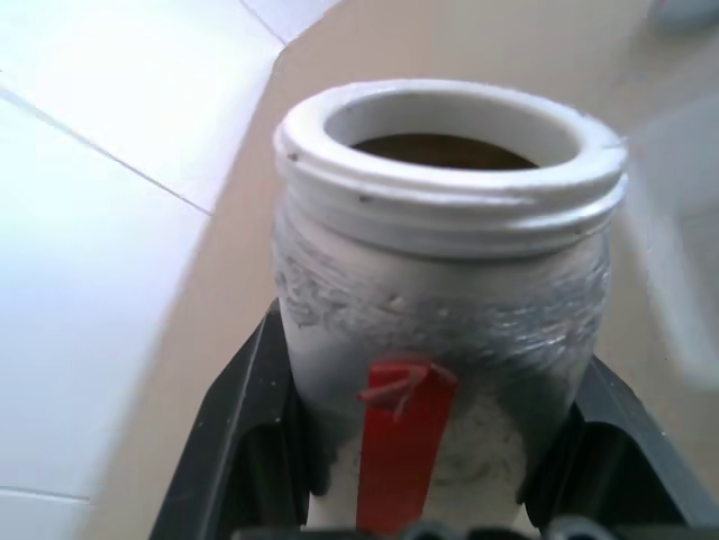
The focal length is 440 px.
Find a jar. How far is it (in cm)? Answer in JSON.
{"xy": [488, 304], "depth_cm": 5.3}
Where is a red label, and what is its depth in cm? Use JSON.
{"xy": [383, 503], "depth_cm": 6.4}
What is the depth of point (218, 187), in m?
0.712
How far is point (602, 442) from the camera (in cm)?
6.1
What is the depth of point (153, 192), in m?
0.633
